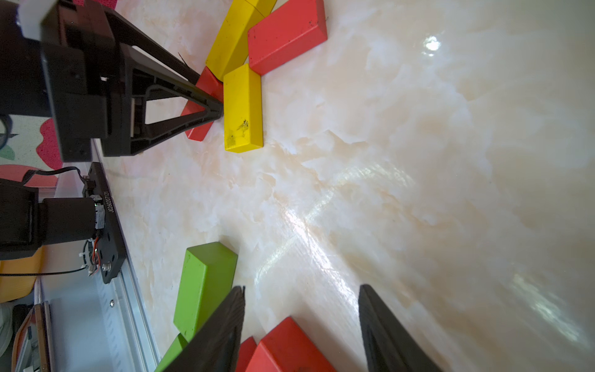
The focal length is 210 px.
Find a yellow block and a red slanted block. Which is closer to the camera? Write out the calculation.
Yellow block: at (242, 107), depth ≈ 16.1 cm
Red slanted block: at (286, 352), depth ≈ 12.2 cm
Compare the depths: 12.2 < 16.1
Closer: red slanted block
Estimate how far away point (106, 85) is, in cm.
12.9
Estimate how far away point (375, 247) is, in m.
0.12
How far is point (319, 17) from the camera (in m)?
0.14
